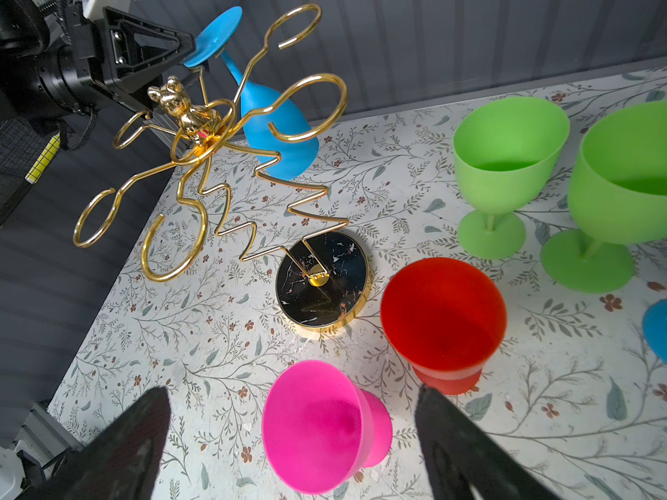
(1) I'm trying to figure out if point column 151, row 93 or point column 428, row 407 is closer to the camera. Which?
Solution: point column 428, row 407
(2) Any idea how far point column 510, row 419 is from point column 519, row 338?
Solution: 80 mm
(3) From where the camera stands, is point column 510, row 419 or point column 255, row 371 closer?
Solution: point column 510, row 419
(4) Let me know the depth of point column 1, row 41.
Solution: 213 mm
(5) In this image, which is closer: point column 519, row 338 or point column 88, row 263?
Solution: point column 519, row 338
